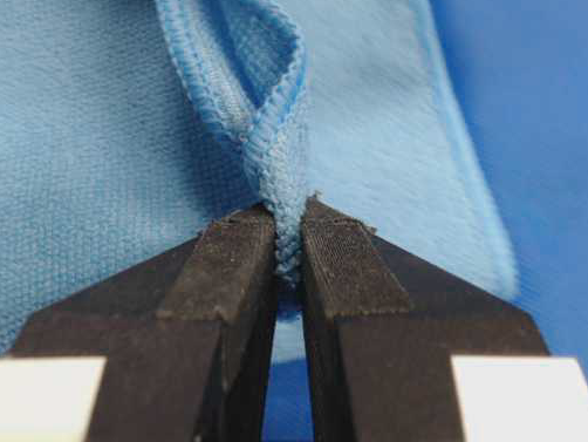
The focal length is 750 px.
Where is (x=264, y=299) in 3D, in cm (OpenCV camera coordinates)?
(-0.5, 1.3, 12.2)

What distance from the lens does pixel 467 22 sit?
206 mm

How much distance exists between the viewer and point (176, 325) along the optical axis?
93 mm

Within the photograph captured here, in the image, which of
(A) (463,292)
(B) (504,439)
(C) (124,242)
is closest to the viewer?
(B) (504,439)

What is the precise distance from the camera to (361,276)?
11.2 cm

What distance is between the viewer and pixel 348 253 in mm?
122

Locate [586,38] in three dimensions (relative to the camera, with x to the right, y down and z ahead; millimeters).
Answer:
(80, -50, 203)

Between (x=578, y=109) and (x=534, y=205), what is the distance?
0.030 metres

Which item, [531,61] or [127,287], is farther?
[531,61]

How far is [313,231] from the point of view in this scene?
0.138 m

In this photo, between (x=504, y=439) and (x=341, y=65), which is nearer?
(x=504, y=439)

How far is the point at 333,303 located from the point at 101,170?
0.312 feet

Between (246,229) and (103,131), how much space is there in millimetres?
66

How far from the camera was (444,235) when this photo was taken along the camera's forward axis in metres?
0.181

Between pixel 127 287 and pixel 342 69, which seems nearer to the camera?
pixel 127 287

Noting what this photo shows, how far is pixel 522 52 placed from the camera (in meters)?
0.203

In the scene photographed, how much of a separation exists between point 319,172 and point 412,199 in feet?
0.079

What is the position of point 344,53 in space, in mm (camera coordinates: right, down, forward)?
(14, -45, 197)

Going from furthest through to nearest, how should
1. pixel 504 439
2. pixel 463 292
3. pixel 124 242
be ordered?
pixel 124 242
pixel 463 292
pixel 504 439

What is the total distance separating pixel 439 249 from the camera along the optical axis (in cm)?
17.9

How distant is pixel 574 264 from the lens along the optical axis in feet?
0.607

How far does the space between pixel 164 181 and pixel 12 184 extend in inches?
1.46
